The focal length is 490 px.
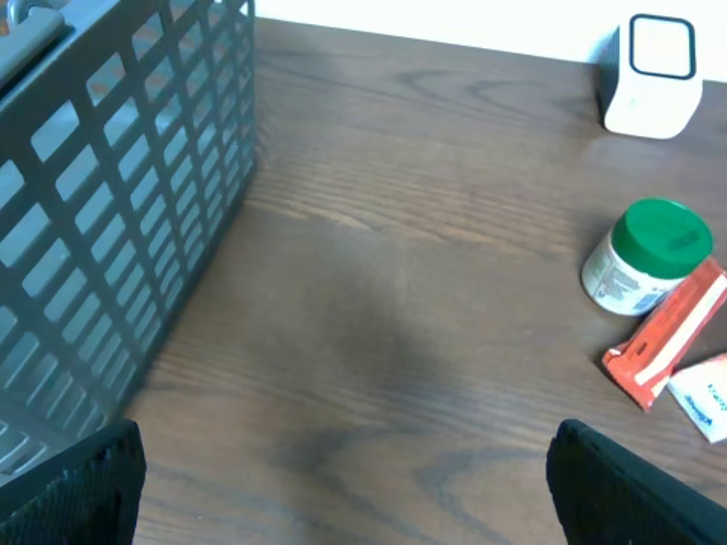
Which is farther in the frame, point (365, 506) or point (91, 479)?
point (365, 506)

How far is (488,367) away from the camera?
0.400 m

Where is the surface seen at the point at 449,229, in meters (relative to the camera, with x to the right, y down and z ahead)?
(0.082, -0.041, 0.477)

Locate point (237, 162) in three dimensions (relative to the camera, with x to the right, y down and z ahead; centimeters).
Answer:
(-10.5, -9.1, 40.5)

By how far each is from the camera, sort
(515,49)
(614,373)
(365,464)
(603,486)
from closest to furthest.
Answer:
(603,486)
(365,464)
(614,373)
(515,49)

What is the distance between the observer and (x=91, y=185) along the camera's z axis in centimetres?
21.6

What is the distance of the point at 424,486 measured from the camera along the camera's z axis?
1.131 feet

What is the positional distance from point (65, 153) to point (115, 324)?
0.386ft

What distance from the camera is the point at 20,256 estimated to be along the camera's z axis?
186mm

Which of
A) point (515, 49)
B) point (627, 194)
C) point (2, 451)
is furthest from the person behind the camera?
point (515, 49)

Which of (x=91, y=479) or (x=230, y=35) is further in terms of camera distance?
(x=230, y=35)

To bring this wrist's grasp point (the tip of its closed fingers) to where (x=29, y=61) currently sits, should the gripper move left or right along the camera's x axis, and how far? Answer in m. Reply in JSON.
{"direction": "left", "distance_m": 0.098}

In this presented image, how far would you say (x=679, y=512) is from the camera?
0.063m

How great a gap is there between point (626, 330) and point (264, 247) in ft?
1.065

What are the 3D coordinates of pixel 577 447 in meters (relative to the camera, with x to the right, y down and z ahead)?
(0.037, 0.030, 0.086)

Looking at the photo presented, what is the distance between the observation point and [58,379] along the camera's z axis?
23.9cm

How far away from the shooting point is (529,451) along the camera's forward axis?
1.194 ft

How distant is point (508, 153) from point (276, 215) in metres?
0.265

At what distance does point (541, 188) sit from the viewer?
1.702 feet

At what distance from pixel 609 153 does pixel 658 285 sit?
22.4 cm

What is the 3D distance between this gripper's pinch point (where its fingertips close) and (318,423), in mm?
282

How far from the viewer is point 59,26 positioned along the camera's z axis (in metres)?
0.153

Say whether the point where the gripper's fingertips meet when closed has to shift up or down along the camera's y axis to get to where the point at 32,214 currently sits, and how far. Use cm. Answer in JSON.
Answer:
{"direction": "up", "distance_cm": 5.7}

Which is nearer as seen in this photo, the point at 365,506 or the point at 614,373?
the point at 365,506

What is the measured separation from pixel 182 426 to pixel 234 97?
0.243 meters

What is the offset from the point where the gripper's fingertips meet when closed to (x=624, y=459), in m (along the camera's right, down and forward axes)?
(0.045, -0.005, -0.019)

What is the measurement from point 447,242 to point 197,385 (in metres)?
0.254
